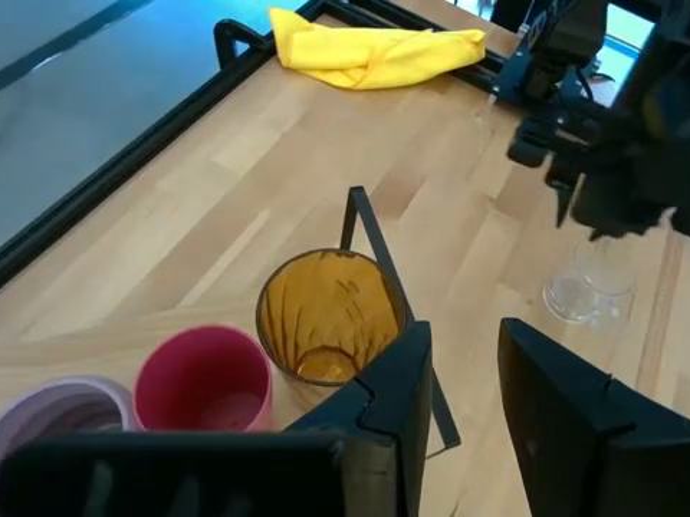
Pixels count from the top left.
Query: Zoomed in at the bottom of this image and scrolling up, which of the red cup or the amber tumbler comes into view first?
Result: The red cup.
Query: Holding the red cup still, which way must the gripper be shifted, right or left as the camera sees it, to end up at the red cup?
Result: Left.
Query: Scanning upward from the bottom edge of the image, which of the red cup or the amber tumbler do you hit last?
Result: The amber tumbler.
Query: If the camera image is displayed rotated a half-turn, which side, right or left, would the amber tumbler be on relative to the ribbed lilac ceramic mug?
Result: Left.
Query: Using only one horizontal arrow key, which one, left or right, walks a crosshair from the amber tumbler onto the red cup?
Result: Left.
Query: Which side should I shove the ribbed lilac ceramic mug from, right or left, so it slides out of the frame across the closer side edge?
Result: Right.
